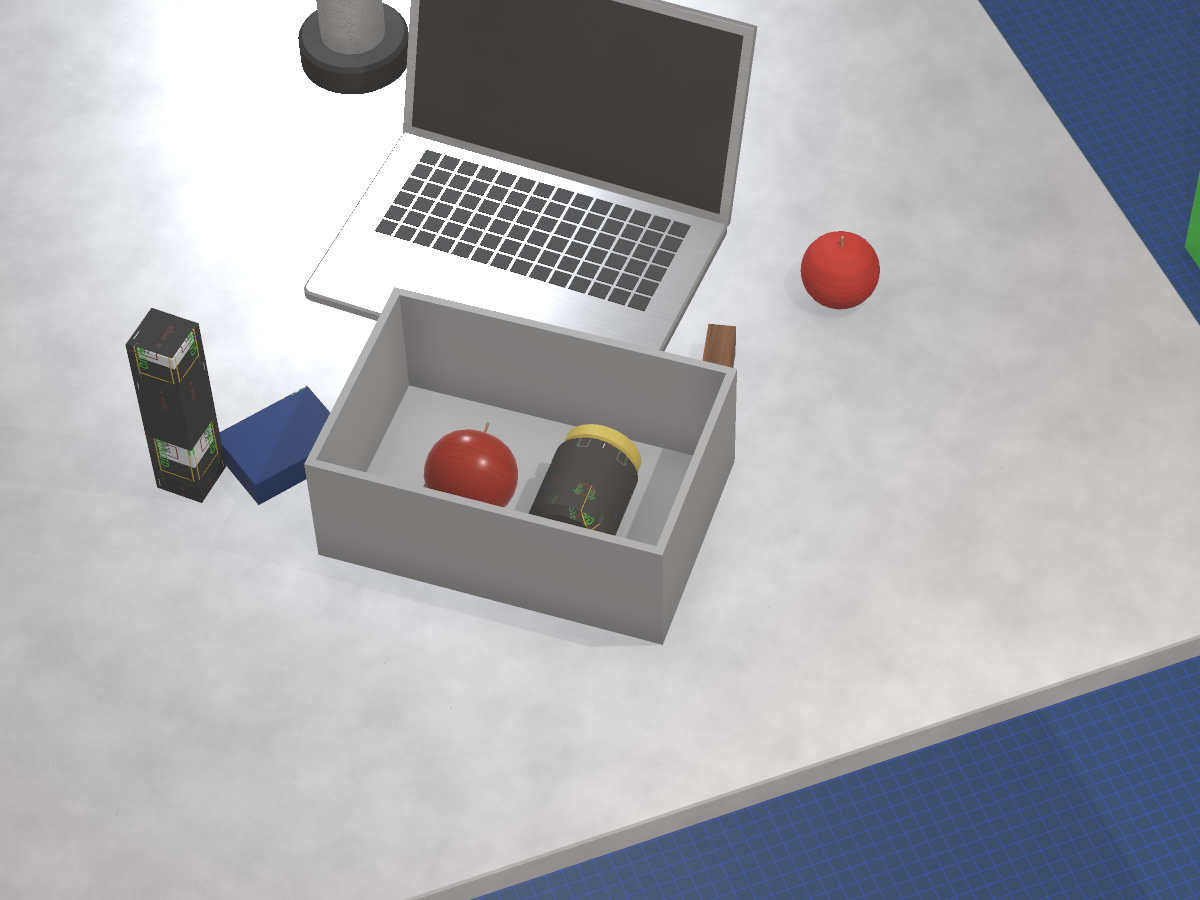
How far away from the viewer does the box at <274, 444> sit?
about 8.0 ft
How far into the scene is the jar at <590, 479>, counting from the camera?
about 7.7 ft
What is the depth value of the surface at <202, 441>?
about 7.9 ft
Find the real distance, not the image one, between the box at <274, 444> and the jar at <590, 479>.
about 0.9 ft
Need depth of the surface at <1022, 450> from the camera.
about 8.1 ft
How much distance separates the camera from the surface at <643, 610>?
about 7.6 ft
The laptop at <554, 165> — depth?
about 8.7 ft
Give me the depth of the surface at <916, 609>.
about 7.7 ft
